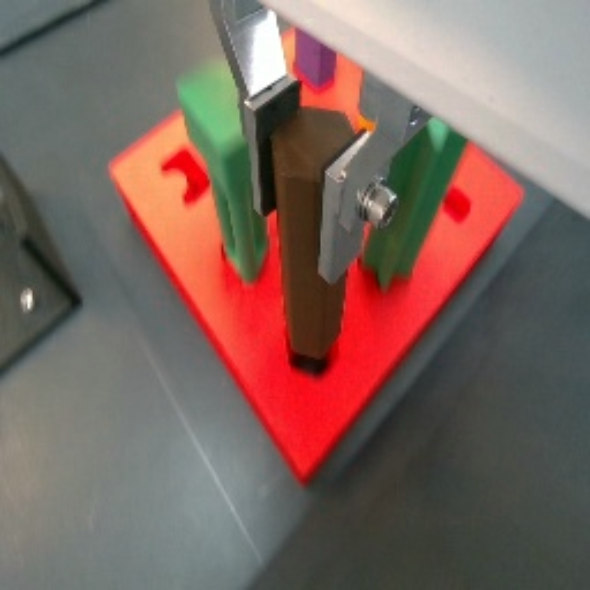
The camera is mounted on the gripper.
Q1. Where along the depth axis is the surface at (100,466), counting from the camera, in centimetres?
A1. 24.9 cm

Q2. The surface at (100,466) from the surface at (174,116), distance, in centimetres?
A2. 25.9 cm

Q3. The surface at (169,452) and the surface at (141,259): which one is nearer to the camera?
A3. the surface at (169,452)

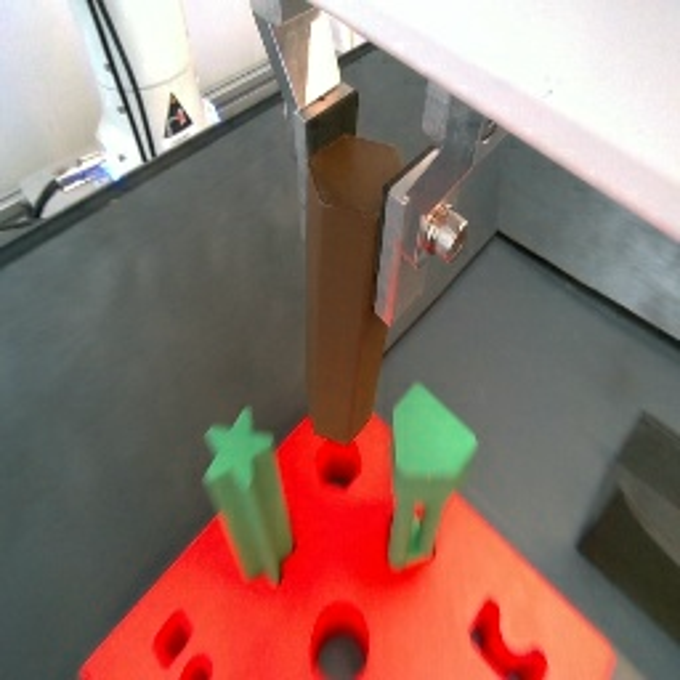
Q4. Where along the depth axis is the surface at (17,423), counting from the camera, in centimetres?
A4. 26.8 cm

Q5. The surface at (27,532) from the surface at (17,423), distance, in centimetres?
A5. 5.4 cm

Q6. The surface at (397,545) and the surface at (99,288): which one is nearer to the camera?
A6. the surface at (397,545)

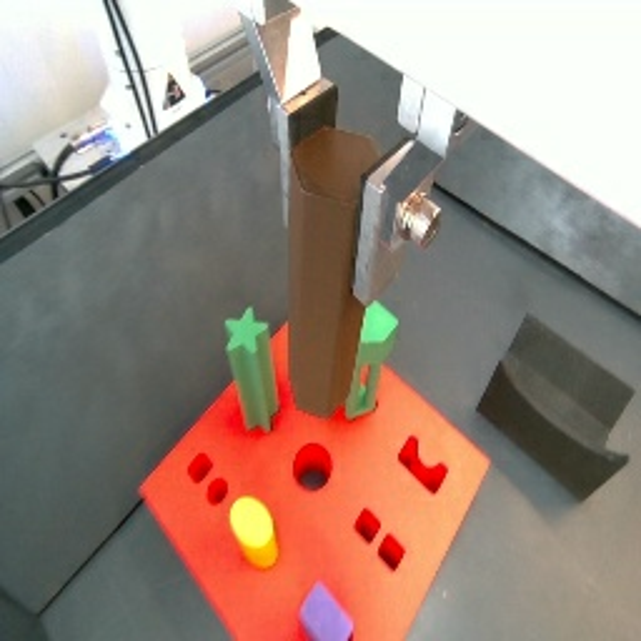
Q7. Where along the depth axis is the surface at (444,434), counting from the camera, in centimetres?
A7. 37.4 cm

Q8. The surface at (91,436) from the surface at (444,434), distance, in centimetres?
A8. 33.4 cm

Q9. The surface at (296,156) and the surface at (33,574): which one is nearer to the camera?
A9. the surface at (296,156)

